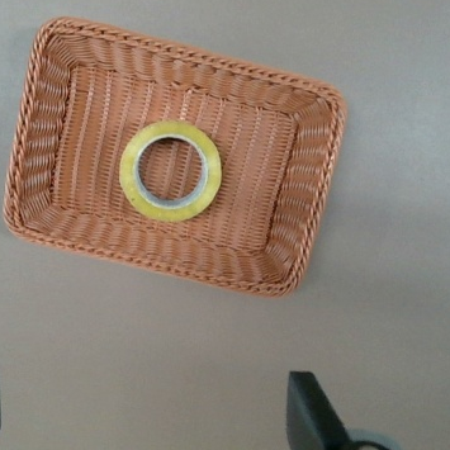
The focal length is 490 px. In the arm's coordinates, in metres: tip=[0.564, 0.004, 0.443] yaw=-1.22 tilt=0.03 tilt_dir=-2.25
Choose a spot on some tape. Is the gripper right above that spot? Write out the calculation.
Tape: at (178, 209)
Spot straight below the gripper: (161, 222)
Gap right in the picture: about 0.019 m
Gap up in the picture: about 0.021 m
Picture right, in the arm's axes = (cos(yaw), sin(yaw)) = (cos(-1.22), sin(-1.22)) = (0.344, -0.939)
Picture up, in the arm's axes = (-sin(yaw), cos(yaw)) = (0.939, 0.344)
Move = gap right * picture right + gap up * picture up = 0.019 * (0.344, -0.939) + 0.021 * (0.939, 0.344) = (0.026, -0.011) m
Goal = tip + move = (0.564, 0.004) + (0.026, -0.011) = (0.590, -0.007) m
Length of the move = sqrt(0.026^2 + (-0.011)^2) = 0.028 m
Lined up (within 0.02 m)? 0.028 >= 0.02, so no
